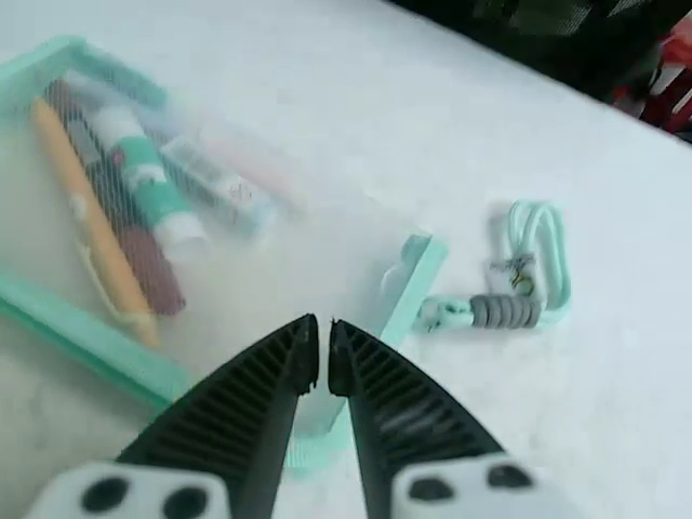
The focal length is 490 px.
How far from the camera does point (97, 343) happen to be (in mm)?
170

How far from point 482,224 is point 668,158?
0.21m

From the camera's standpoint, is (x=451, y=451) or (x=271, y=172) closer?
(x=451, y=451)

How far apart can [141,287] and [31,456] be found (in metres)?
0.07

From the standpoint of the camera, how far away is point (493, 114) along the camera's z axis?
0.34 metres

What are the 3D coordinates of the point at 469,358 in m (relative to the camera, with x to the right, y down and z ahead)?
(0.051, 0.044, 0.220)

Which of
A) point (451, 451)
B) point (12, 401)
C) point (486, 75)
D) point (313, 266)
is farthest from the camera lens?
point (486, 75)

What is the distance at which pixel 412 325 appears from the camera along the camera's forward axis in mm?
220

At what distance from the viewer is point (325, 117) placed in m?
0.29

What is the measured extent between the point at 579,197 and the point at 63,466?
0.997 ft

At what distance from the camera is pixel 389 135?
11.65 inches

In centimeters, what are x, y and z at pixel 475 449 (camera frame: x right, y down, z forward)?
(2.1, 3.3, 8.5)

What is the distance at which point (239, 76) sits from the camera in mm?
289

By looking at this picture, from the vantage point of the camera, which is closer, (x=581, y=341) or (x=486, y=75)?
(x=581, y=341)

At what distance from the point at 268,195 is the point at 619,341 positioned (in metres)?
0.19

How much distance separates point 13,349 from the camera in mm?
166

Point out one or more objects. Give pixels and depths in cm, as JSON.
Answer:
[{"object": "strap", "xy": [561, 260], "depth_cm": 27.0}]

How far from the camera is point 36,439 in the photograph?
0.503 feet
